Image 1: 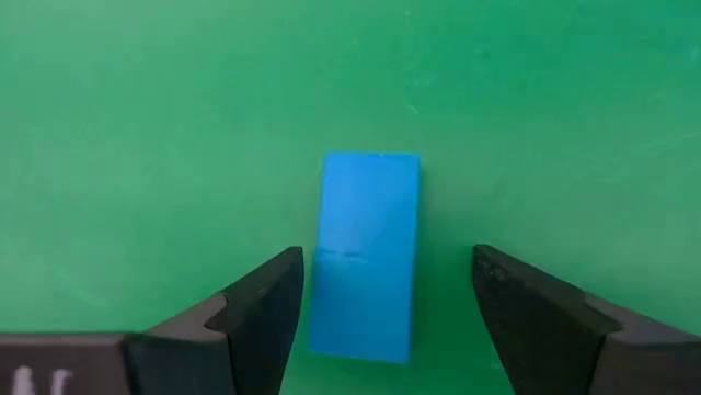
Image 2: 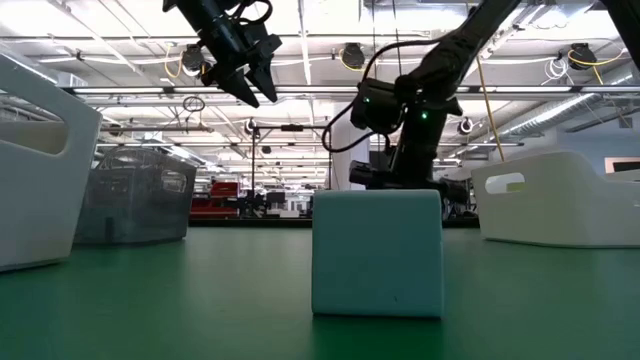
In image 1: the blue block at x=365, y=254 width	29 mm
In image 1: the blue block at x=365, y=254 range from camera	103 mm
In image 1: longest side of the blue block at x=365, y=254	59 mm
